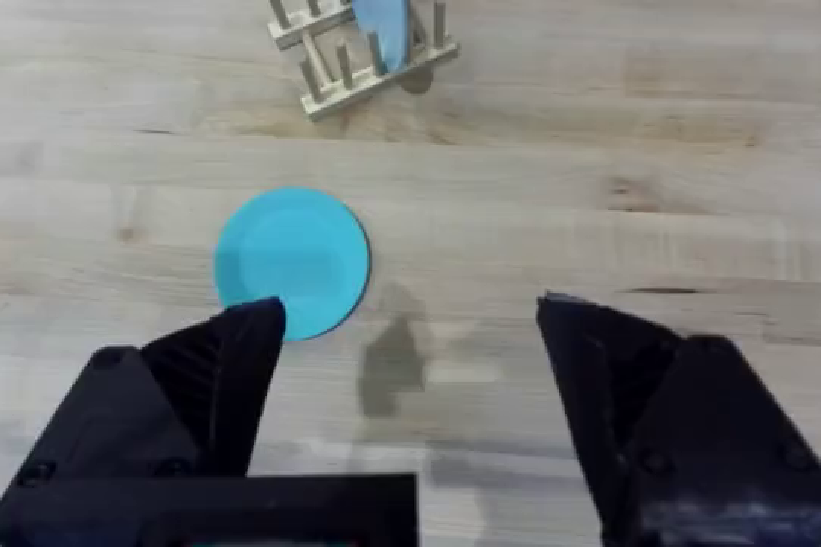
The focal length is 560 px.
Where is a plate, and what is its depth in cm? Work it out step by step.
Position in the image: (294, 250)
Opposite edges: (228, 223), (359, 296)
Apparent span = √((359 - 228)² + (296 - 223)²) = 150 px
Actual span ≈ 11.5 cm
Depth = focal length · actual span / apparent span = 560 · 11.5 / 150 = 42.9 cm
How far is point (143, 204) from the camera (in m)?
0.430
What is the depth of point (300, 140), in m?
0.434
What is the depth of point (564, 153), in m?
0.423
